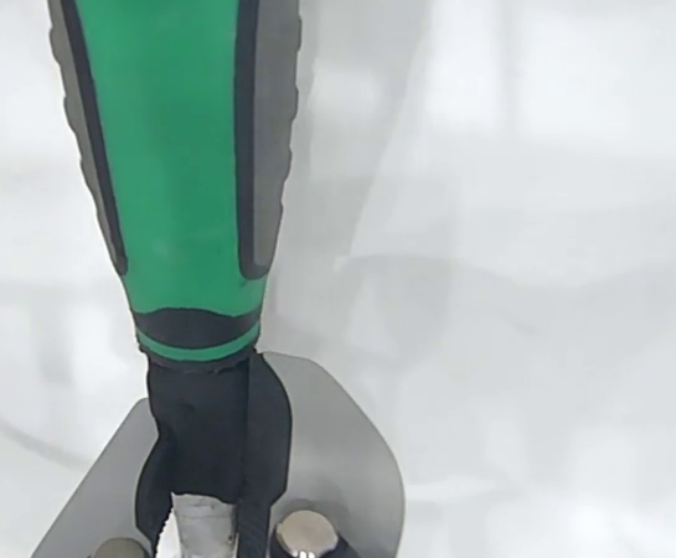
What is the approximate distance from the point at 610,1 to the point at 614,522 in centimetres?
11.1

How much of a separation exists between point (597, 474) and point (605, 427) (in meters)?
0.013

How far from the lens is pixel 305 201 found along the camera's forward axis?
0.122 meters

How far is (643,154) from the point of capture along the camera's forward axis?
0.364ft

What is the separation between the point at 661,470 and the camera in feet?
0.452

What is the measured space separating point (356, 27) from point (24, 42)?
0.064 metres

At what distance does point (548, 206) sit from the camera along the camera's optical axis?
0.117m

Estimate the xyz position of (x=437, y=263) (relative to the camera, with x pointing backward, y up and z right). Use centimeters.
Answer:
(-12.4, 0.1, 1.8)

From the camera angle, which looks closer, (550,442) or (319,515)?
(319,515)

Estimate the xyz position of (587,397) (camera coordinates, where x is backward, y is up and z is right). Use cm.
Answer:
(-13.2, -2.6, 5.1)

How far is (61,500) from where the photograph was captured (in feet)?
0.586

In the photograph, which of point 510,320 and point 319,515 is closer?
point 319,515

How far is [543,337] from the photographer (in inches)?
5.04

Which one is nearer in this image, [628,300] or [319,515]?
[319,515]

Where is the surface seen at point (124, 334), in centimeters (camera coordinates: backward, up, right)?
(-14.3, -1.5, -5.4)

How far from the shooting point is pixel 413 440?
14.5cm

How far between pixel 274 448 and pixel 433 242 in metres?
0.052

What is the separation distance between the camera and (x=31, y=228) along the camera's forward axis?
0.134 m

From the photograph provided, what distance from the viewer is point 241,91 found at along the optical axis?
7.2cm

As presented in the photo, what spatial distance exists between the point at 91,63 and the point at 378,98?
5.5cm
